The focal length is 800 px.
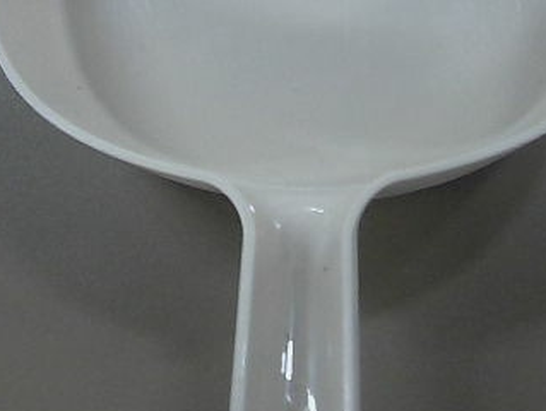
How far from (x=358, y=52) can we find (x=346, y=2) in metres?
0.020

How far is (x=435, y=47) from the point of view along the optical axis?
0.282 m

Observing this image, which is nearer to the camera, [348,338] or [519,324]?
[348,338]

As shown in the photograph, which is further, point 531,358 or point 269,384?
point 531,358

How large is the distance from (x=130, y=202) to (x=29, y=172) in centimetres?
4.0

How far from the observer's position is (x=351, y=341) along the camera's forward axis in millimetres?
195

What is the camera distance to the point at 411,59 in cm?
28.2

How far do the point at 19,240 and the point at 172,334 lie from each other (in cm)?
6.5

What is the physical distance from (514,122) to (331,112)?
0.207 ft

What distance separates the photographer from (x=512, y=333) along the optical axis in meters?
0.262

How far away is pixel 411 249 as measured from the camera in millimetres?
271

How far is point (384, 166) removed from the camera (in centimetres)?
27.3

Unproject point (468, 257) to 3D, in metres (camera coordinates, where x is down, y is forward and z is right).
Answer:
(0.017, 0.268, 0.065)

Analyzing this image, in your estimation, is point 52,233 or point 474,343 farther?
point 52,233

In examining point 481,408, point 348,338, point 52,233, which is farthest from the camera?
point 52,233

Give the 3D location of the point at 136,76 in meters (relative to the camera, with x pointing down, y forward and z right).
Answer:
(-0.048, 0.293, -0.051)

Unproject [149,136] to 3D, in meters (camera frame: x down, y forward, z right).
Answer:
(-0.025, 0.287, -0.044)

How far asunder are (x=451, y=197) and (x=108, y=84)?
0.427ft

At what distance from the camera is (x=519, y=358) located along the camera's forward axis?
0.853 feet

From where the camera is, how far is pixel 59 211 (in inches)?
11.31

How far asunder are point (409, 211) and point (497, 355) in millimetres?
54

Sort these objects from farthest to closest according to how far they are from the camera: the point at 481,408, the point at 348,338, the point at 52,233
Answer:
the point at 52,233, the point at 481,408, the point at 348,338

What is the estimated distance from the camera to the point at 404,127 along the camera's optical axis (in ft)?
0.909
